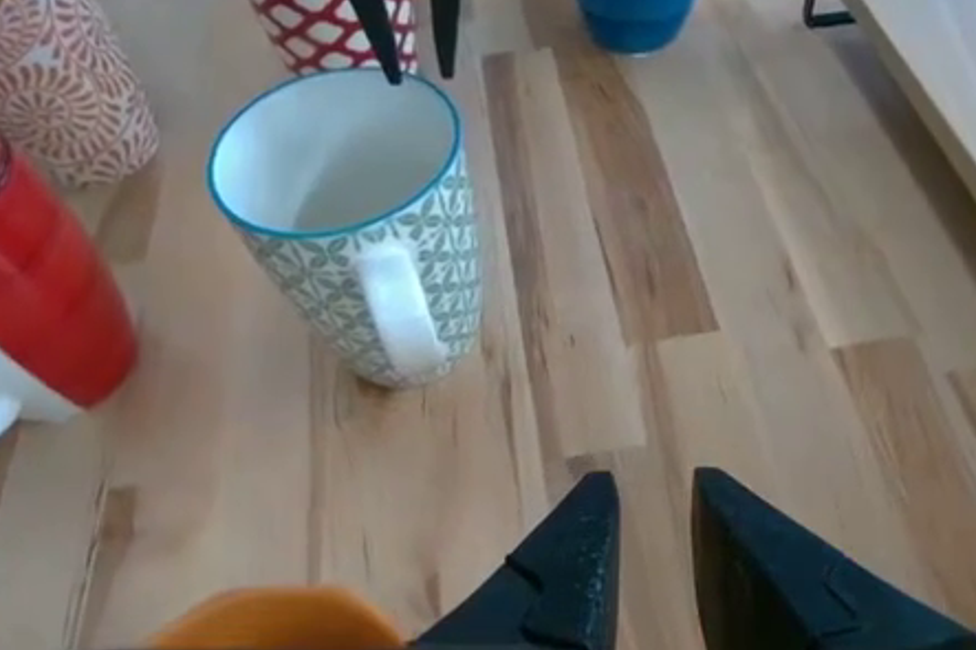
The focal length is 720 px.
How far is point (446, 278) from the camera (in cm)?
25.9
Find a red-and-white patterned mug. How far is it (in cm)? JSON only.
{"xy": [9, 38], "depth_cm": 31.2}
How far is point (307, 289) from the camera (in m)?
0.24
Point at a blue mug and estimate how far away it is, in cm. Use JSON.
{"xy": [646, 25], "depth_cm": 41.4}
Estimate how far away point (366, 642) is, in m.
0.17
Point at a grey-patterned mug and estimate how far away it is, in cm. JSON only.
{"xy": [338, 166], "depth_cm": 27.9}
